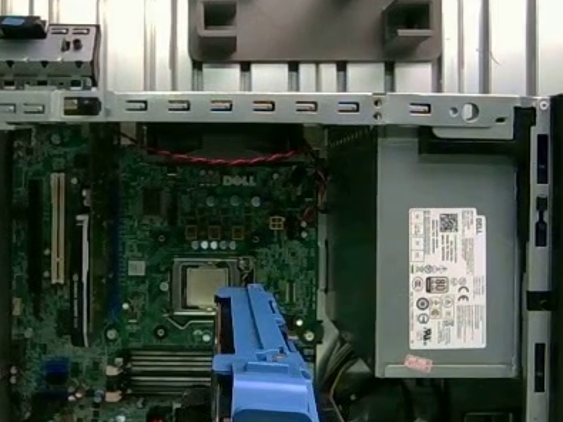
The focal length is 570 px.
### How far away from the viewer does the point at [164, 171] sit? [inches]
Looks like 17.3 in.

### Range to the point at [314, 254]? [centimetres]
Looks like 45.5 cm.

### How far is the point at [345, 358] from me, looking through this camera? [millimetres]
Looks like 451 mm.

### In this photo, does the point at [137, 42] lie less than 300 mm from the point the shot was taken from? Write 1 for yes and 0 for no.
0

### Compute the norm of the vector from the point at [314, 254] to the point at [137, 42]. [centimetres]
Around 22.5 cm, point to point.

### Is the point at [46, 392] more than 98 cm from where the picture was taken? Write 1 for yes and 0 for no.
0

